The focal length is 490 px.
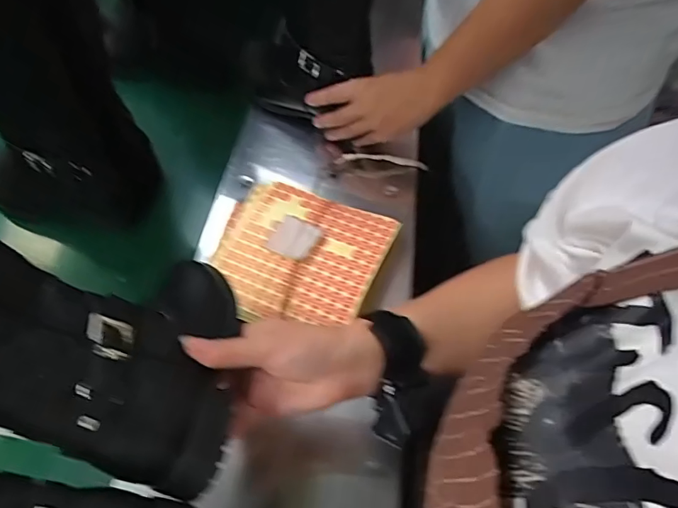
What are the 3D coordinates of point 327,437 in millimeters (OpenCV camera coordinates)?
(-13, 188, 500)

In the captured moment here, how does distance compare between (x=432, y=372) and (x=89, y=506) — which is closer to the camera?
(x=89, y=506)

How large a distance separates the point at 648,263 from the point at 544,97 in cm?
38.0

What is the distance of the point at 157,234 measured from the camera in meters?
0.621

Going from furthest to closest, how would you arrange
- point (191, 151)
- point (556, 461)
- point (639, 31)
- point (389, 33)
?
point (389, 33) > point (191, 151) > point (639, 31) > point (556, 461)

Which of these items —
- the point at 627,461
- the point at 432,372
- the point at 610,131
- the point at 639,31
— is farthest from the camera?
the point at 610,131

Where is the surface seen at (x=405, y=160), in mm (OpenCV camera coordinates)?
(83, -120, 634)

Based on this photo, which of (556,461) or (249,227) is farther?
(249,227)

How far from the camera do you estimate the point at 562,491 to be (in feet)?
0.749

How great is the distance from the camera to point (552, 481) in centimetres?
23.4

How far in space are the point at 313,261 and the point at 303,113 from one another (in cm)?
25.1

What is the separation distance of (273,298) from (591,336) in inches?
12.22

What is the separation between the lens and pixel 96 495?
0.260 m

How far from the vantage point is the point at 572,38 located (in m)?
0.516

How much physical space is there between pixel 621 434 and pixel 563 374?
0.039m

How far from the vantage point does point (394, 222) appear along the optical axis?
21.65 inches

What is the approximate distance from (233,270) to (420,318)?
0.213 m

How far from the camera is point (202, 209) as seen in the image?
816 mm

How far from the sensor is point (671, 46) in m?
0.565

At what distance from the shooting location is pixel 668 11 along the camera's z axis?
1.735ft

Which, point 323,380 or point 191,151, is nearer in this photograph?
point 323,380

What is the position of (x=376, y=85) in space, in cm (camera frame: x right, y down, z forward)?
(4.2, -19.8, 57.8)

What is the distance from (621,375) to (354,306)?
0.915 ft
